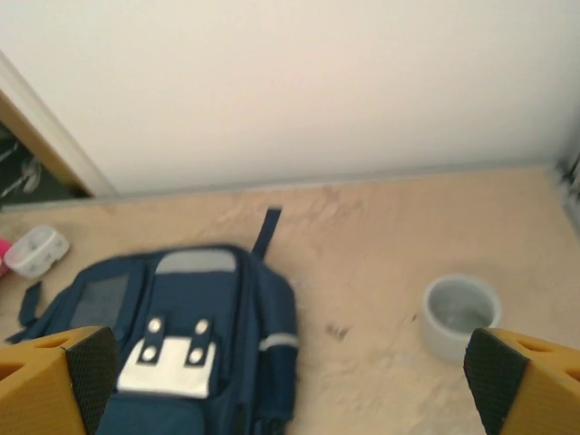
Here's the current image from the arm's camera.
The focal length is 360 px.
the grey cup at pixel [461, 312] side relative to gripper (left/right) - Right.
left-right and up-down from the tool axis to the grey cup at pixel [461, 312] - 191 mm right, then 199 mm down.
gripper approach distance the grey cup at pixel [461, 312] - 243 mm.
